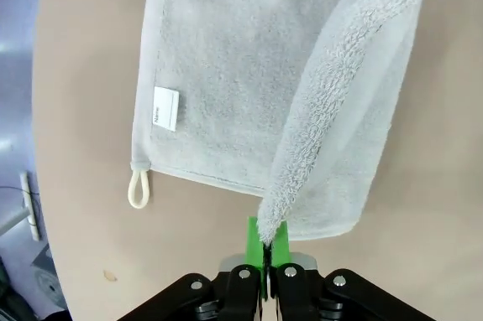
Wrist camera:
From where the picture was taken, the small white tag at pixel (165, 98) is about 23.0 centimetres away.
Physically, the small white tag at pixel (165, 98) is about 3.1 centimetres in length.
